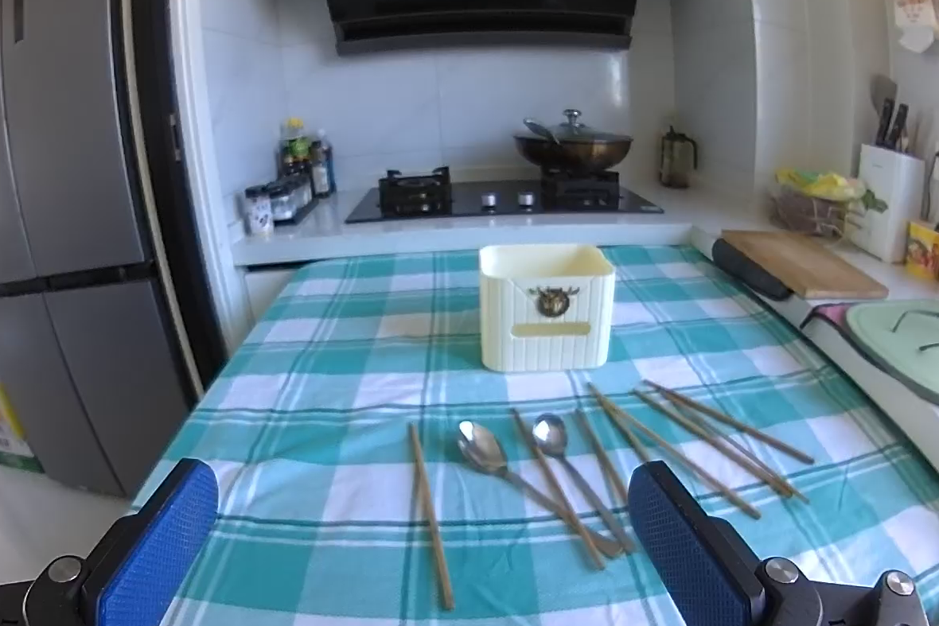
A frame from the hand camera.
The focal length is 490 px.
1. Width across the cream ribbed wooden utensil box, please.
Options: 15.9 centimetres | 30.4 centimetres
15.9 centimetres
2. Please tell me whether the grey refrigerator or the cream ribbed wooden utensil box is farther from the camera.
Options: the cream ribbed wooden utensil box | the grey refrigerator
the grey refrigerator
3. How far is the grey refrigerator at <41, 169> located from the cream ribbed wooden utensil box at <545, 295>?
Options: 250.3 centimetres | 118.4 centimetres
118.4 centimetres
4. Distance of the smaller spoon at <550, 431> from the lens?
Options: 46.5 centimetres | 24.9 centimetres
46.5 centimetres
